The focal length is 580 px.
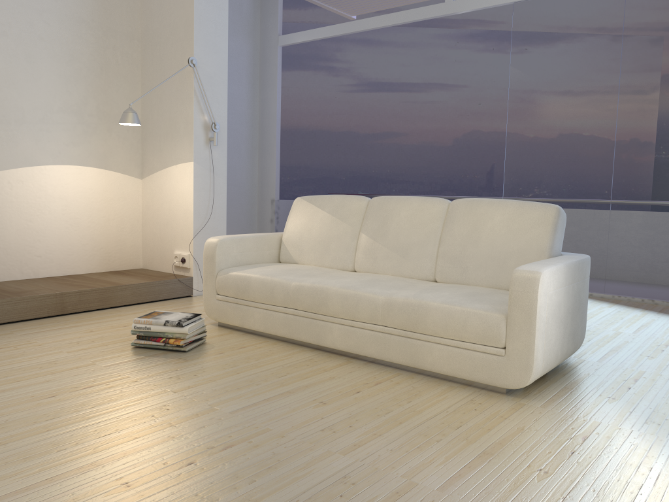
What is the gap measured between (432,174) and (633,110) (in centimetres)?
611

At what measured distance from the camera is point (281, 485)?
5.57 ft

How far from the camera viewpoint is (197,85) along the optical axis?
4.59m

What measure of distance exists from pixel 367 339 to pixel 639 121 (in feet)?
11.6

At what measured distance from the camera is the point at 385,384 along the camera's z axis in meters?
2.64

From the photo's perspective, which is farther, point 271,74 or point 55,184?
point 271,74

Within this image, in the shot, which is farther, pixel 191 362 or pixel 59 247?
pixel 59 247

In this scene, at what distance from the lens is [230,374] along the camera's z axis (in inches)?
107

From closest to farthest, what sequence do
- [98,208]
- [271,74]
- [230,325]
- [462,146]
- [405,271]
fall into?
1. [405,271]
2. [230,325]
3. [98,208]
4. [271,74]
5. [462,146]

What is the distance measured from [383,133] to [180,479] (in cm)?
977

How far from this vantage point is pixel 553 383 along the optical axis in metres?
2.72

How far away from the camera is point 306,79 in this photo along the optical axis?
35.4ft

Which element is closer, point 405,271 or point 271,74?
point 405,271

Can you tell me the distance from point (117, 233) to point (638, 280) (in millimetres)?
4512

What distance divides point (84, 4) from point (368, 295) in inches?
135

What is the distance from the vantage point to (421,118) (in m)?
10.9

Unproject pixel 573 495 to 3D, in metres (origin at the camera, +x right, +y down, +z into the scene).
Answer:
(0.70, 0.71, 1.69)

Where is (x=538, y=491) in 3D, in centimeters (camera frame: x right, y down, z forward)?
(60, 71, 170)

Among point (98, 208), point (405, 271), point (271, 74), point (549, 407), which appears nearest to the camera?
point (549, 407)

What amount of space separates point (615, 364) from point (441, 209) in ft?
4.10

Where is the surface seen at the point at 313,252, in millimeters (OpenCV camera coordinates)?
(-137, 11, 3861)

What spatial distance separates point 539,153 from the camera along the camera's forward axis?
5498 millimetres

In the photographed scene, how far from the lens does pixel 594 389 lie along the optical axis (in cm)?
265
